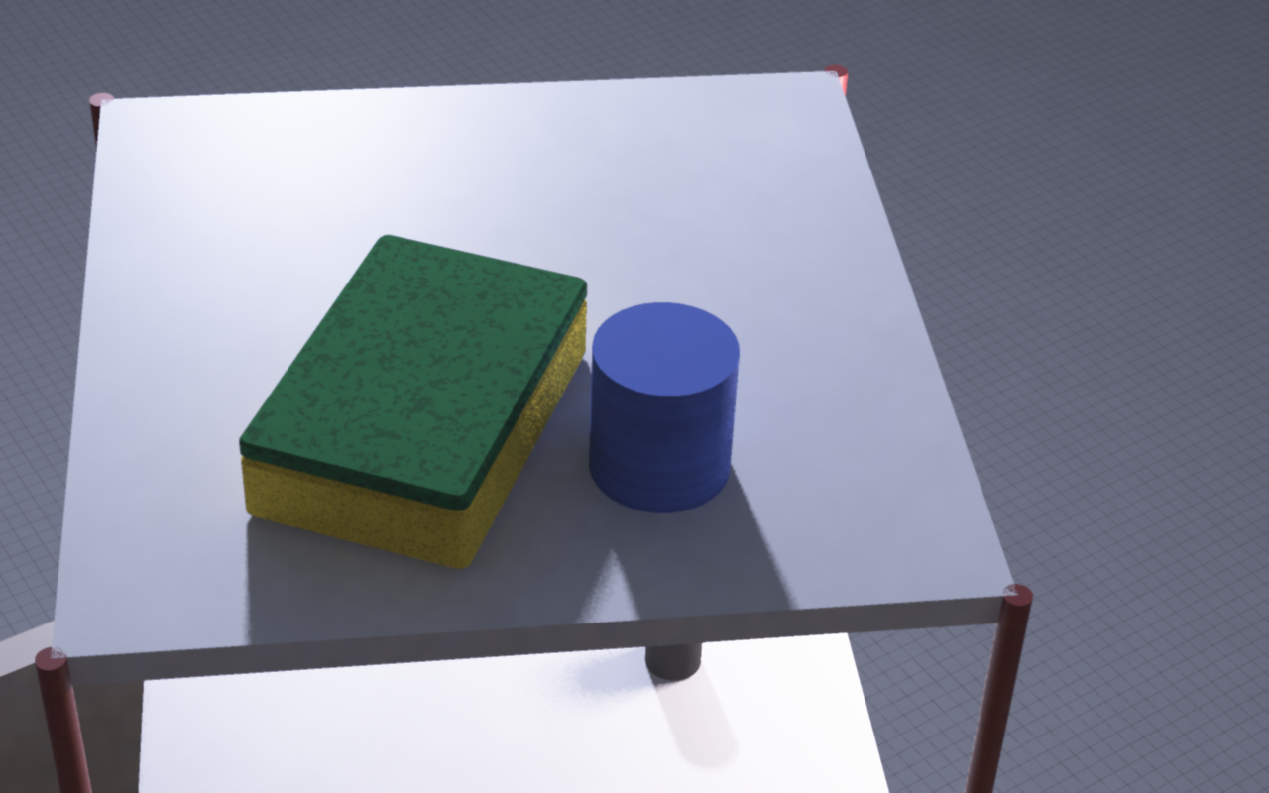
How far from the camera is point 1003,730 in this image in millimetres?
676

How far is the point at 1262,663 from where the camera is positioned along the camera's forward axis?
2.291m

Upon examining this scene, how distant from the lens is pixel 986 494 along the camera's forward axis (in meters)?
2.466

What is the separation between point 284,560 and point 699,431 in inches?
4.77

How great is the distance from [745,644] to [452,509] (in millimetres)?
273

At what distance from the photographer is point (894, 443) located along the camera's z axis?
0.691 m

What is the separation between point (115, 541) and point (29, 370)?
1.990 meters

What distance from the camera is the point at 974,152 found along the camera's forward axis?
116.35 inches

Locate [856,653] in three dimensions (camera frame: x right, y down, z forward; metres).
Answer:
(0.218, 0.253, 2.282)

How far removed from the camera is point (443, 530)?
63.4cm

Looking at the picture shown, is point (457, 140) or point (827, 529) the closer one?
point (827, 529)

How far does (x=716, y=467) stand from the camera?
2.173 ft

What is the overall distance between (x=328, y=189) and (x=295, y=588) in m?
0.188

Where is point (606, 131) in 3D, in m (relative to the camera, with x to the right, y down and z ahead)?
(-0.010, -0.093, 0.812)

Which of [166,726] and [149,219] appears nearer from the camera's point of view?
[149,219]

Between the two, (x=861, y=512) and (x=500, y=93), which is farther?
(x=500, y=93)

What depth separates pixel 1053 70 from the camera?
3.109 meters
